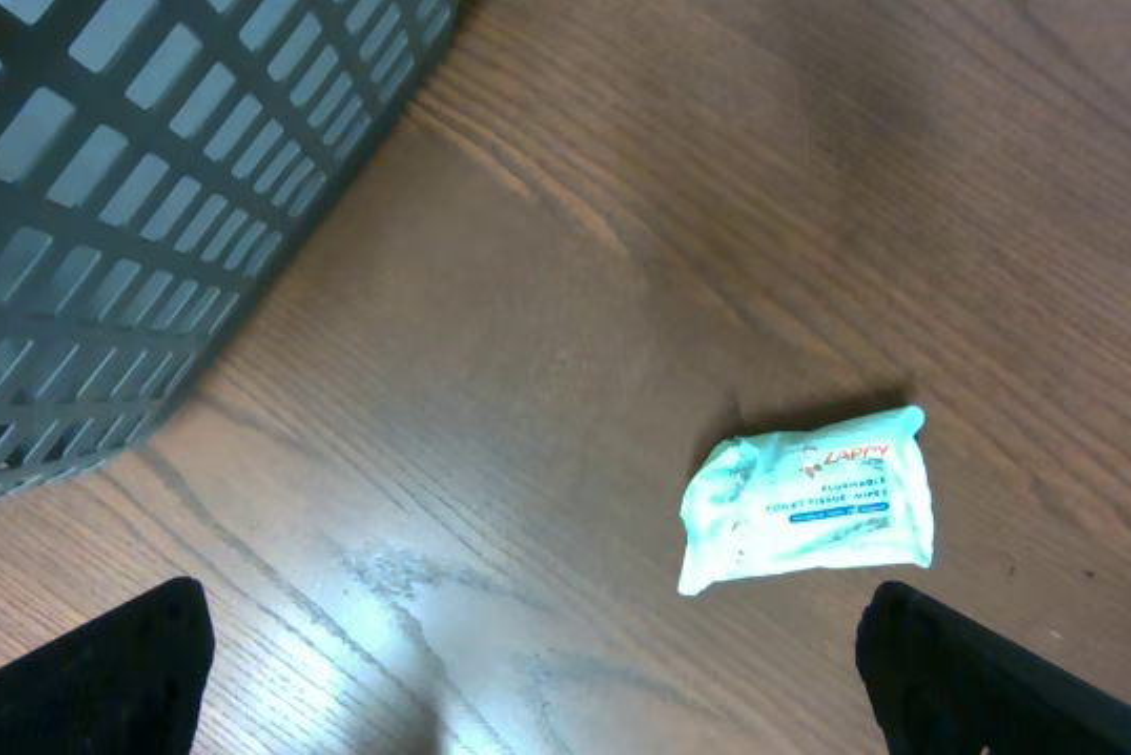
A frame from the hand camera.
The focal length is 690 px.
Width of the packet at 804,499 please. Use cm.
6.6 cm
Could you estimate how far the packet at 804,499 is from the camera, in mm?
338 mm
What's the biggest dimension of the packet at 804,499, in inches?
4.7 in
